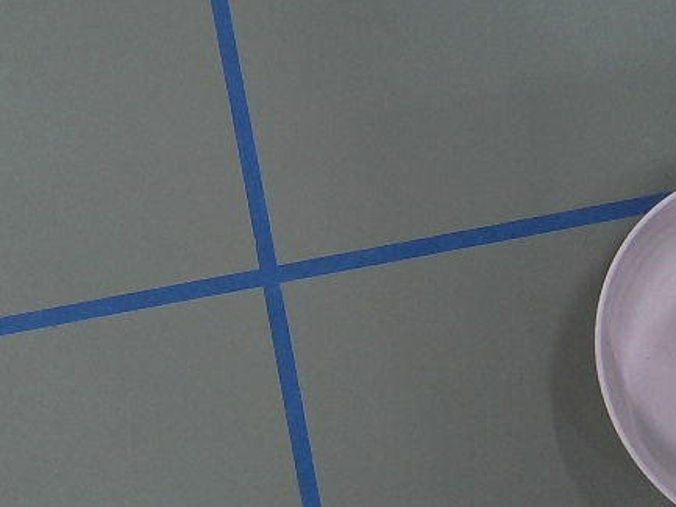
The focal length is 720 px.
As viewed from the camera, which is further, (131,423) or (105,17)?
(105,17)

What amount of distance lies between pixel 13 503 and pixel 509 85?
1.198ft

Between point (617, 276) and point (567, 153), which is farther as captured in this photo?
point (567, 153)

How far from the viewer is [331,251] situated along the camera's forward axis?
16.24 inches

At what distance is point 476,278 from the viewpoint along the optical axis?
41.3cm

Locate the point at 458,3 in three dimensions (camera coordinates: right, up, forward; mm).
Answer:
(71, 149, 432)

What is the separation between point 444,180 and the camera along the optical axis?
16.50 inches

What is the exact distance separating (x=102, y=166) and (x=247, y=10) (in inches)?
4.94

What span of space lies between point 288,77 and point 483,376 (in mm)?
205

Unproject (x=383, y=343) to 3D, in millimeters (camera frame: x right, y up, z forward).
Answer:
(25, -51, 407)

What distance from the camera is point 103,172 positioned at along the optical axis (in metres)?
0.414

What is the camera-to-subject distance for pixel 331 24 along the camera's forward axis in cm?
42.8

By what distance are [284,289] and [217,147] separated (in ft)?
0.299

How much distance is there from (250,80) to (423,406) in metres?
0.212

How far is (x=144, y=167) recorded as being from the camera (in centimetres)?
41.5

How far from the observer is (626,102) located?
0.427 m

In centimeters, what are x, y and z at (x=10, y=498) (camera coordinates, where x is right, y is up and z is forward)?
(-17.9, -13.4, 39.2)

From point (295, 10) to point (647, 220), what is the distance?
23.2cm

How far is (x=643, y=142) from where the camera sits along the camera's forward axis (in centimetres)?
42.5

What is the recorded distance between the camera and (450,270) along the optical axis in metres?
0.413

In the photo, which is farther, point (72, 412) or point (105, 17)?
point (105, 17)
